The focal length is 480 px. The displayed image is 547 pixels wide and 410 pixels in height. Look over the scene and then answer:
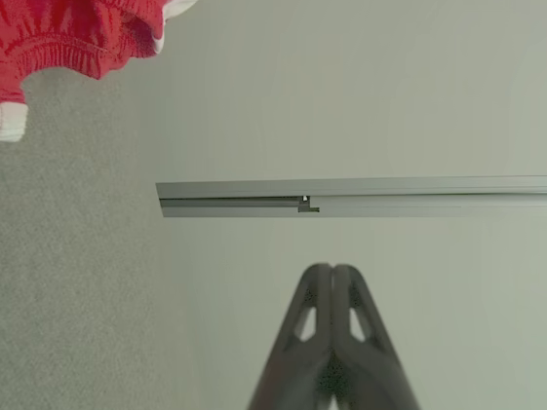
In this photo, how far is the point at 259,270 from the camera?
81.2 cm

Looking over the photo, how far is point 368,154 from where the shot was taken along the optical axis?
0.715m

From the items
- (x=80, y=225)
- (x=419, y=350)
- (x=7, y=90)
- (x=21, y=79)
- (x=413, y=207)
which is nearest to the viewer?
(x=7, y=90)

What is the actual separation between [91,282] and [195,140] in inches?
17.94

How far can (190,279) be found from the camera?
2.727 feet

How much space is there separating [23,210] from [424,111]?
56.6cm

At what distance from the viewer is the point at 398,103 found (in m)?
0.683

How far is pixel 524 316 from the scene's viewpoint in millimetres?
783

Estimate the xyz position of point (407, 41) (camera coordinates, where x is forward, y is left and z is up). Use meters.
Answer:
(0.651, -0.182, 0.224)

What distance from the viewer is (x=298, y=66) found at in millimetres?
683

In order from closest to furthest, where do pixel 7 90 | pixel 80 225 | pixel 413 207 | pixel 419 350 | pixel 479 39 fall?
pixel 7 90
pixel 80 225
pixel 479 39
pixel 413 207
pixel 419 350

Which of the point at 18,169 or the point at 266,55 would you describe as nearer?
the point at 18,169

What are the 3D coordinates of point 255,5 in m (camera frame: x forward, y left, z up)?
(0.662, 0.021, 0.264)

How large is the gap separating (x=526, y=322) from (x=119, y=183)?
2.419 feet

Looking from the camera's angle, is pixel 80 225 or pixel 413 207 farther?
pixel 413 207

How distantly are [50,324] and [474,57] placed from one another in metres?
0.611

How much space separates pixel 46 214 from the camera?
270 millimetres

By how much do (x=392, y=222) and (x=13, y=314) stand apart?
1.976ft

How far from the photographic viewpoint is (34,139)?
26.6 centimetres

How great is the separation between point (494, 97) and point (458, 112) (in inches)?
2.13

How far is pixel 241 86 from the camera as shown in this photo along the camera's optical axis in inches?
27.68

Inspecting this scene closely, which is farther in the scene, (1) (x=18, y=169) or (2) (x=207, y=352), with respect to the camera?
(2) (x=207, y=352)

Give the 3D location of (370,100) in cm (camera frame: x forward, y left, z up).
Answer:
(68.7, -13.9, 15.0)
